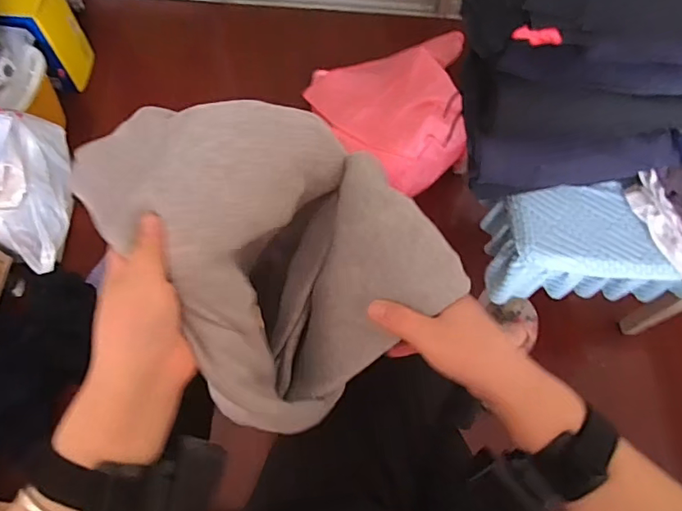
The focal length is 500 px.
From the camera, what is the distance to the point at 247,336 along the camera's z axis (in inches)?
14.26

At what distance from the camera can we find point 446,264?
0.37 metres

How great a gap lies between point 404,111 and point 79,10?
41.31 inches

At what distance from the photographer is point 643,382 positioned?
2.02m

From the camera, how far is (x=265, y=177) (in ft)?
1.14

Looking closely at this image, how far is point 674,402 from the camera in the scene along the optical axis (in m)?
1.92

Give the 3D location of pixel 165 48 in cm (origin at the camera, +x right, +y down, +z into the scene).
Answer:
(-54.4, -64.1, 155.2)

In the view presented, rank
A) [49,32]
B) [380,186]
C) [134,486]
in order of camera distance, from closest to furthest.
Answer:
1. [134,486]
2. [380,186]
3. [49,32]

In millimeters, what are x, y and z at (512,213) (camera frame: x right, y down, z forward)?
(282, -69, 824)

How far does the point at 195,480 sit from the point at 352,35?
60.57 inches

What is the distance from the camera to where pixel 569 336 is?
1285 millimetres

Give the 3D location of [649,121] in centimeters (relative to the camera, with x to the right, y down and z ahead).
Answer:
(42.9, -18.6, 69.7)

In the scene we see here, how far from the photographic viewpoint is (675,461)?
200.7 cm

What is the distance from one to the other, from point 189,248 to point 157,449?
12.7cm

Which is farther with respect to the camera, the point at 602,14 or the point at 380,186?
the point at 602,14

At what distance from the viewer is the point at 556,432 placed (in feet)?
1.06

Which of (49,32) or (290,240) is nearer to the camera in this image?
(290,240)

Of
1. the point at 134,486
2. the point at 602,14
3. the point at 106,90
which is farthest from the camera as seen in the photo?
the point at 106,90

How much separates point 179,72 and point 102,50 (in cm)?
22.4

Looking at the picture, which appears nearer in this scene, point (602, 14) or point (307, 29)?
point (602, 14)

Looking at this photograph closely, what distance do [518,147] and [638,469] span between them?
0.49m

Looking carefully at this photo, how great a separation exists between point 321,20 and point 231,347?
5.007 ft

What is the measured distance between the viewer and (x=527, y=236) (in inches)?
31.38
